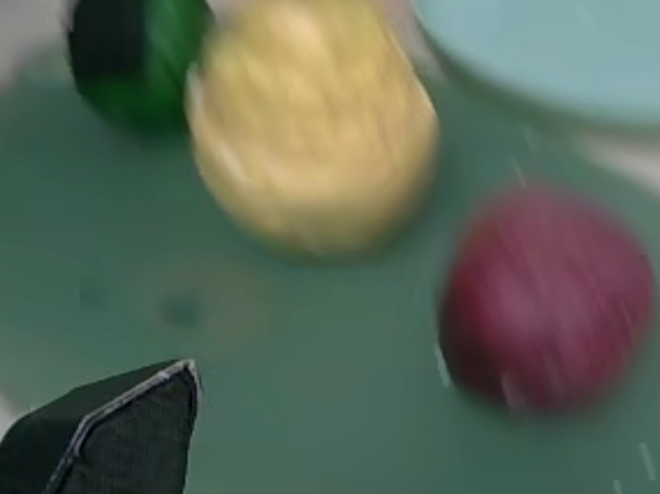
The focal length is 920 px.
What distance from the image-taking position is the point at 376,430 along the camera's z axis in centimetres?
24.7

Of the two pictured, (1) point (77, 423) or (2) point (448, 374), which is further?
(2) point (448, 374)

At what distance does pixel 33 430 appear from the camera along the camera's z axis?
0.076m

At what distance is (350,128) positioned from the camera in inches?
10.29

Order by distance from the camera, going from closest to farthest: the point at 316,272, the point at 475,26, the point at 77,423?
the point at 77,423 → the point at 316,272 → the point at 475,26

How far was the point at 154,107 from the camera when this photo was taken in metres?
0.333

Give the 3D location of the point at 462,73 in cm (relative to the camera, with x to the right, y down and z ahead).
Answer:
(5.3, -6.9, 36.9)

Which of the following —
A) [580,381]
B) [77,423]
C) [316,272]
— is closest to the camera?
[77,423]

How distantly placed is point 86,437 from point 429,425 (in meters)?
0.182

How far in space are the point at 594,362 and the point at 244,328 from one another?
0.109 meters

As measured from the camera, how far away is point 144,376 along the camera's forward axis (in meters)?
0.090

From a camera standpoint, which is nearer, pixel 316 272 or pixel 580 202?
pixel 580 202

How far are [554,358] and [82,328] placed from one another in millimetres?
145

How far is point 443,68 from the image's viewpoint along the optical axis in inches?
15.10

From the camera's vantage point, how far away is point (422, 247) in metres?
0.302

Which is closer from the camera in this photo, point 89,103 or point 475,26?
point 89,103

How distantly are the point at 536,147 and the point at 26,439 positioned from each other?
0.950ft

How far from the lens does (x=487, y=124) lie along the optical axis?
1.157ft

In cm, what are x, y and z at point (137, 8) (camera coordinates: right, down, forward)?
(-6.3, -7.9, 32.1)

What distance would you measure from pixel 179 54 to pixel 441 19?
0.449ft

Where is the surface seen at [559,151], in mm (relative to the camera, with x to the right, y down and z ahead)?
(86, -35, 338)

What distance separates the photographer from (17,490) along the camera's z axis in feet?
0.225
